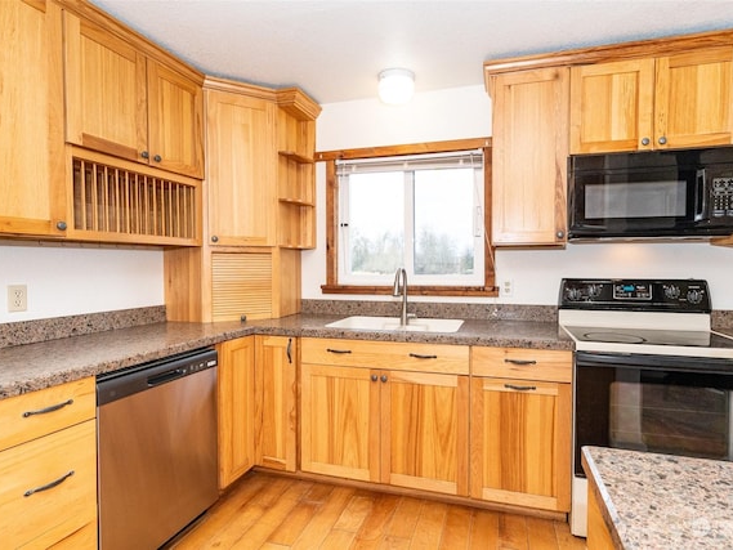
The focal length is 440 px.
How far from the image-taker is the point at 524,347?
202 centimetres

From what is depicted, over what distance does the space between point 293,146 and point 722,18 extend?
230 centimetres

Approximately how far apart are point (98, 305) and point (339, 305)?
1374 mm

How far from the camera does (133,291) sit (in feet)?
8.16

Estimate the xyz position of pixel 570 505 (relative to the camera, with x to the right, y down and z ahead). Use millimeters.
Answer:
(931, 1053, 1988)

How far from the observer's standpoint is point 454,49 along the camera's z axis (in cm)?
224

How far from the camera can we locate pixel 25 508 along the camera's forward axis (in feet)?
4.43

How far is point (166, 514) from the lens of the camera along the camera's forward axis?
6.08 feet

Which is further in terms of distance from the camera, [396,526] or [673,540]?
[396,526]

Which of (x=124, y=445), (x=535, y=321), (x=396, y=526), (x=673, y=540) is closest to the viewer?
(x=673, y=540)

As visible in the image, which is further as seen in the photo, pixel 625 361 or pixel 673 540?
pixel 625 361

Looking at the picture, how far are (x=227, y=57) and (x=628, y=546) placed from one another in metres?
2.57

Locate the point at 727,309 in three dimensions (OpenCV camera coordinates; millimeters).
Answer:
(1899, 183, 2273)

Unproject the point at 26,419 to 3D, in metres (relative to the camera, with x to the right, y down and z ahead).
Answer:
(-1.03, 0.44, 1.36)

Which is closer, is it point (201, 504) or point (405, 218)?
point (201, 504)

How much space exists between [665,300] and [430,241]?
1326 mm

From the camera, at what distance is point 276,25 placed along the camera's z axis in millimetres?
2034

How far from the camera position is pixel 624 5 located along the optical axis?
6.07ft

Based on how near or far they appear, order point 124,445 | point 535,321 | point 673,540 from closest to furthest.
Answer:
1. point 673,540
2. point 124,445
3. point 535,321

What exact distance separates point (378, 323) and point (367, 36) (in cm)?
163

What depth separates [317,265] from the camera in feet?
9.98

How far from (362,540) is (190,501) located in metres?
0.79

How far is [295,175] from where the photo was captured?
2.98m
